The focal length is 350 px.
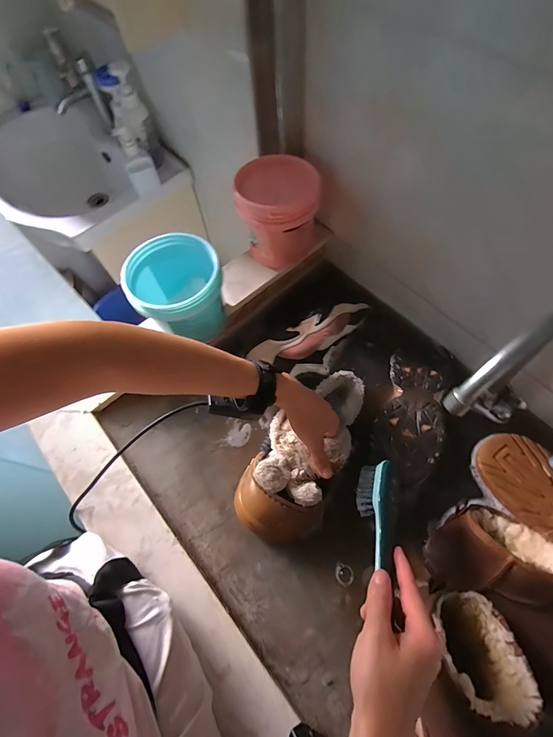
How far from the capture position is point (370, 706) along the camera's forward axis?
240mm

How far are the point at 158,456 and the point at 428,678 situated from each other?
1.263 feet

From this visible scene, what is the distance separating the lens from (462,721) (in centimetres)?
34.9

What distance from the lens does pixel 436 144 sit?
0.459m

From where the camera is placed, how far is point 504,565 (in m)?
0.376

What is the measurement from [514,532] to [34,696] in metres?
0.507

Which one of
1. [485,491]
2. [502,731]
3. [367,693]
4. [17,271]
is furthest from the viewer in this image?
[485,491]

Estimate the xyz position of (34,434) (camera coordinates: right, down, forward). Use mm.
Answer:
(-332, 91, 479)

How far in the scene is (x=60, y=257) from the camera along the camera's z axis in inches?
37.58

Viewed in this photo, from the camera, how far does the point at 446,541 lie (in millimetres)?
435

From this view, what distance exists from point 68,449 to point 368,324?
498 millimetres

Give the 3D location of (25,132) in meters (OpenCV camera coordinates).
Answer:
(-0.674, -0.633, 0.945)

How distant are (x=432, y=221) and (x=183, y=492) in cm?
54.0

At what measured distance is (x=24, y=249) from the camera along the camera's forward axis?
1.362ft

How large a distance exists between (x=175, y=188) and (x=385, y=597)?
0.970 m

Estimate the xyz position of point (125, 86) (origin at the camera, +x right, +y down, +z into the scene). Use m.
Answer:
(-0.321, -0.599, 0.745)

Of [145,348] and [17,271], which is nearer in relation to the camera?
[145,348]

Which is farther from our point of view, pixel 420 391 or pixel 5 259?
pixel 420 391

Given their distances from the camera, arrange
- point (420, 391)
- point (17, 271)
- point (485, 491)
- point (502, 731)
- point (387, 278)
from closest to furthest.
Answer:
1. point (502, 731)
2. point (17, 271)
3. point (485, 491)
4. point (420, 391)
5. point (387, 278)

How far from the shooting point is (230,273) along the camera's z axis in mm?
580

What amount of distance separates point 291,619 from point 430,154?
2.044 feet

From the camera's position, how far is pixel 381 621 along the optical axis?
0.893 feet

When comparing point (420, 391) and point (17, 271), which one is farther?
point (420, 391)
